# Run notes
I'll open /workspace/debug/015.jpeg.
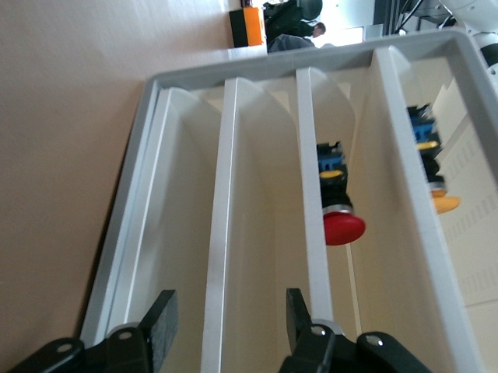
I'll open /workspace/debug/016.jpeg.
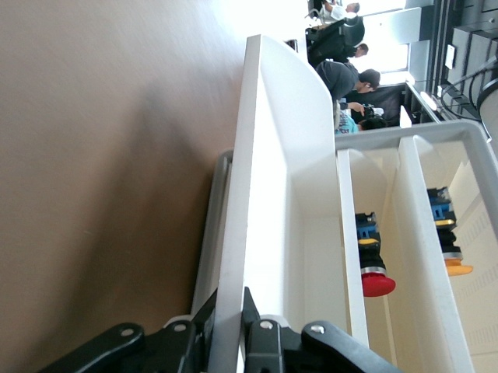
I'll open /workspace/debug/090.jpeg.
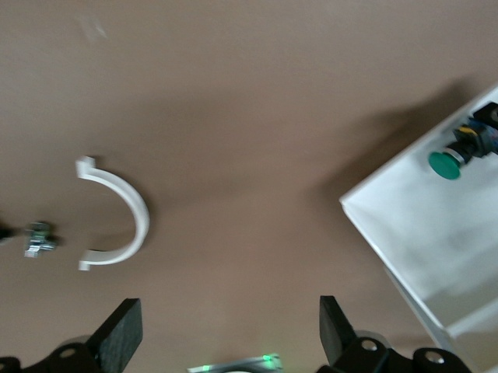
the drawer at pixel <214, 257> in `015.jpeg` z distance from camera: 203 millimetres
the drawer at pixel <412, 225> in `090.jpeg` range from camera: 471 millimetres
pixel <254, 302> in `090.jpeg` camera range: 566 millimetres
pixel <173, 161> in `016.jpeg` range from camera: 282 millimetres
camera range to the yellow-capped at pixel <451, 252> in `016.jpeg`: 259 millimetres
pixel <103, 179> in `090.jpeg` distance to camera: 430 millimetres
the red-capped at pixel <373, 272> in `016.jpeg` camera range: 271 millimetres
